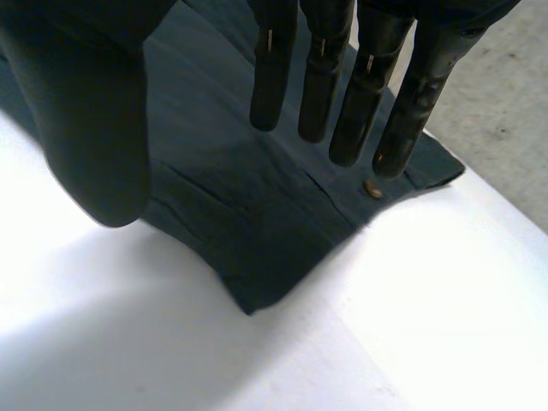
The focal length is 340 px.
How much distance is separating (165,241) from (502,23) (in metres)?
0.650

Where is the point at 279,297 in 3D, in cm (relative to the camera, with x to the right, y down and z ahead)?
(0.4, 4.7, 16.7)

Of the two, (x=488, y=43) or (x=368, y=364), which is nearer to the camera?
(x=368, y=364)

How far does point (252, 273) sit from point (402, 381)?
92 millimetres

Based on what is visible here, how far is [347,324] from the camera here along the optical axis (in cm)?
17.5

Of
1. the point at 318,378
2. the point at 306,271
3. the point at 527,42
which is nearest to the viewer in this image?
the point at 318,378

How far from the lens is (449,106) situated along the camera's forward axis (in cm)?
61.1

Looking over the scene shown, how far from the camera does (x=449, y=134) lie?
62.1 centimetres

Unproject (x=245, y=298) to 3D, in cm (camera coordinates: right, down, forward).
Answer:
(-1.2, 4.5, 15.7)

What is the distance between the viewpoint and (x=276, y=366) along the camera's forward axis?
14.0 centimetres

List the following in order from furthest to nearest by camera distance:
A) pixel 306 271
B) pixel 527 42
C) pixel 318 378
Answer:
pixel 527 42, pixel 306 271, pixel 318 378

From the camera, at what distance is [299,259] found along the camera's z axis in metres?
0.194

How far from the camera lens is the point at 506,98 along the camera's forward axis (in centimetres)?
55.6

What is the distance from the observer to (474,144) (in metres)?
0.597

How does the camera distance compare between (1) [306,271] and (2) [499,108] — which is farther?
(2) [499,108]

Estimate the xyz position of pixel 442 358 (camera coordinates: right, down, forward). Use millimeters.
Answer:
(99, 90, 193)

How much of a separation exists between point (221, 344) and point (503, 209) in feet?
1.777

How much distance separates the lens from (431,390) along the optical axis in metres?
0.172

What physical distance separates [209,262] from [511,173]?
60.4cm

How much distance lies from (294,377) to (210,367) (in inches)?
1.45

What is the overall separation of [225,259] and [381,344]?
9.3 cm

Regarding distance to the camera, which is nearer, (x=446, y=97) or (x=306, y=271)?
(x=306, y=271)

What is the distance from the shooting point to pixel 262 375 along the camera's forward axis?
0.439ft
